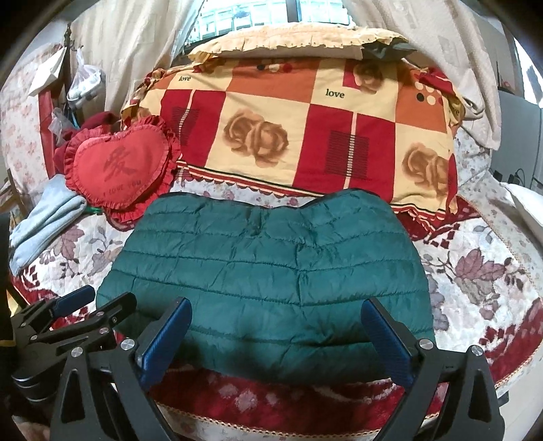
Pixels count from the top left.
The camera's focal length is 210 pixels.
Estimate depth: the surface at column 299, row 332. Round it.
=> Somewhere near 0.19 m.
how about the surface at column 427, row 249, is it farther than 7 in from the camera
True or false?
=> True
